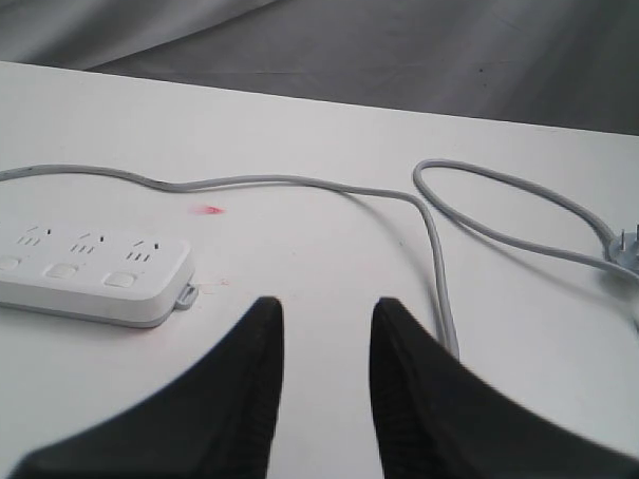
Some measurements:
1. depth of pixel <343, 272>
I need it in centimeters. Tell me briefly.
I'd say 41.3 cm.
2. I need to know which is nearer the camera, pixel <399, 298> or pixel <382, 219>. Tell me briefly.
That would be pixel <399, 298>.
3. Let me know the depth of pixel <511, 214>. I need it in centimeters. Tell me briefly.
Approximately 48.9 cm.
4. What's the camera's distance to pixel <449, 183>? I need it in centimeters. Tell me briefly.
53.1 cm, roughly.
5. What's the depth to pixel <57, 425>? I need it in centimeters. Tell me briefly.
It's about 29.9 cm away.
